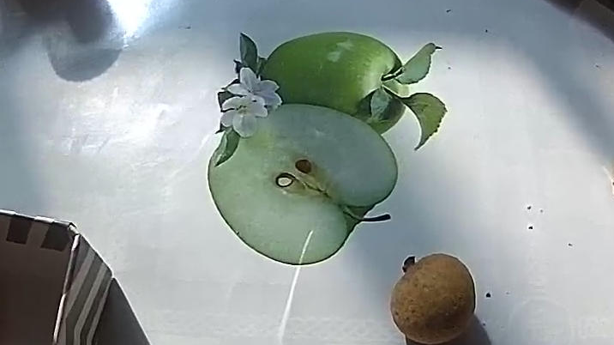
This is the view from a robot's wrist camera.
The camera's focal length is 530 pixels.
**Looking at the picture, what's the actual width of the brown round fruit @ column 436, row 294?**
The estimated width of the brown round fruit @ column 436, row 294 is 2.3 cm.

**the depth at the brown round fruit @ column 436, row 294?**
The brown round fruit @ column 436, row 294 is at a depth of 13.5 cm.

